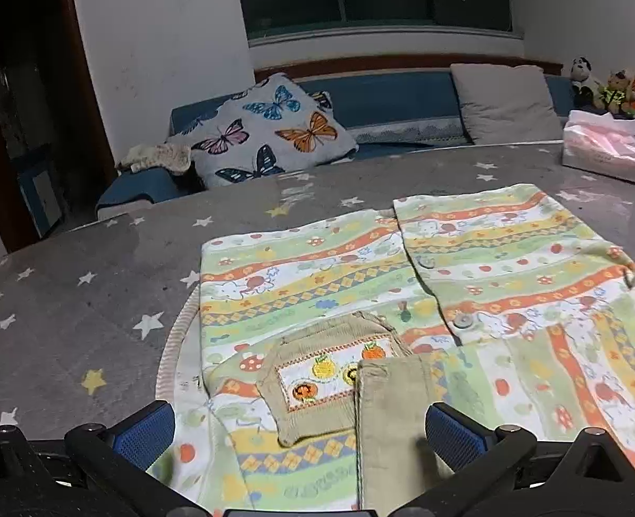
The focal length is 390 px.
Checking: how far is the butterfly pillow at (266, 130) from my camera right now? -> 1.46 m
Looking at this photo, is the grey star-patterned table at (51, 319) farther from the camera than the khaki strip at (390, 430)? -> yep
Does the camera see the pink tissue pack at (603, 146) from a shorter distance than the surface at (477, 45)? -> yep
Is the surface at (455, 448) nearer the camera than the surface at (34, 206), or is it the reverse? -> the surface at (455, 448)
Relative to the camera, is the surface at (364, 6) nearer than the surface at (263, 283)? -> nope
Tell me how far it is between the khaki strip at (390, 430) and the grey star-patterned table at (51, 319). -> 0.30 m
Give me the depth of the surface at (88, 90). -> 1.59 m
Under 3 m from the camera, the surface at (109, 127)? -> yep
